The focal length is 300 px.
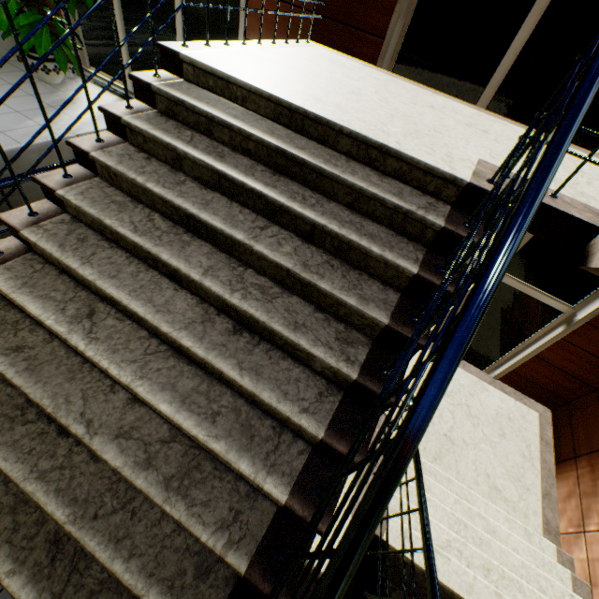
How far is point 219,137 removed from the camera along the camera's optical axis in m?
2.17

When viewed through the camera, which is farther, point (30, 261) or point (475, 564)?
point (475, 564)

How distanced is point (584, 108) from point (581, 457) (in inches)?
209

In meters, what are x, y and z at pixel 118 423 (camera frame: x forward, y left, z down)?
(1.65, 1.00, 0.68)

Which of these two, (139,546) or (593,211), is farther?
(593,211)

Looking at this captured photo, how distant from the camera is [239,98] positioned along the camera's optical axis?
7.32ft

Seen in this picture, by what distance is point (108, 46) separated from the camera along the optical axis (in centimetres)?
564

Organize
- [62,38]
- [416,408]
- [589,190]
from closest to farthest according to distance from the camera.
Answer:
[416,408], [62,38], [589,190]

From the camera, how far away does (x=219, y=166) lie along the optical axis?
1.96 meters

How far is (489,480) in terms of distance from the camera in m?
4.20

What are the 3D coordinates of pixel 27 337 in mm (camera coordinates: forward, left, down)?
(1841, 1671, 233)

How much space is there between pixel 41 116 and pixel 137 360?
5179 millimetres

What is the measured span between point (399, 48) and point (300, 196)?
121 inches

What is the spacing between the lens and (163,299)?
182cm

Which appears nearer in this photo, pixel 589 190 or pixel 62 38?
pixel 62 38

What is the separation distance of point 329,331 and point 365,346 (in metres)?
0.22

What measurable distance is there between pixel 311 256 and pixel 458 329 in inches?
44.0

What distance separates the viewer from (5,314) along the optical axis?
1.91m

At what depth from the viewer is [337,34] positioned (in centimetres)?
366

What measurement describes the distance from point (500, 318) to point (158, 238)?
17.1ft

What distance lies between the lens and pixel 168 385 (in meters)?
1.67

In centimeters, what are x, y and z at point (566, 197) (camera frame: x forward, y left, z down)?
(201, -180, -69)

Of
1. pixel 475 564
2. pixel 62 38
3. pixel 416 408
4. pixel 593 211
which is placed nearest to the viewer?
pixel 416 408
